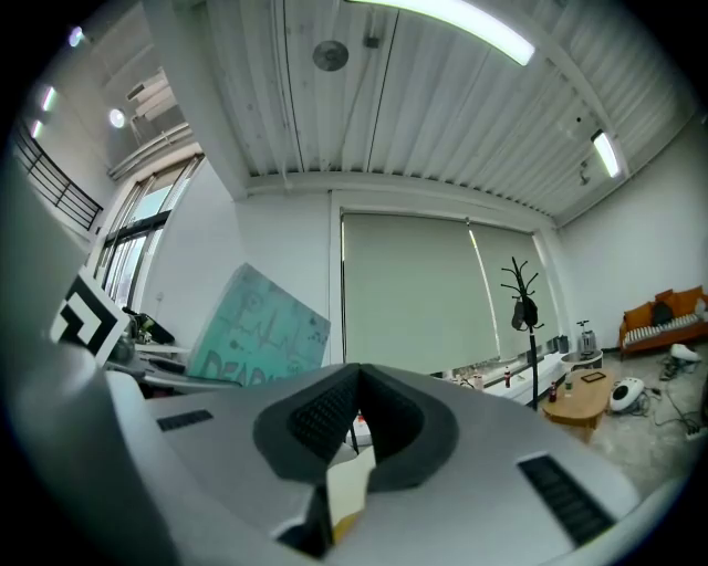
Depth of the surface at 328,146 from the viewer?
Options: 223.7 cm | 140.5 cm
140.5 cm
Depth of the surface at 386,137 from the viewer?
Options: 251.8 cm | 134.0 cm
134.0 cm
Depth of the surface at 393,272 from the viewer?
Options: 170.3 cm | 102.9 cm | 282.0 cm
170.3 cm
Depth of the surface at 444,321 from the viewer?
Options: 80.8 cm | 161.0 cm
161.0 cm
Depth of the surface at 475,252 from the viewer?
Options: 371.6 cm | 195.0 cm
195.0 cm
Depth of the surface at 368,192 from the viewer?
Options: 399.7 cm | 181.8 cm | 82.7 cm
181.8 cm
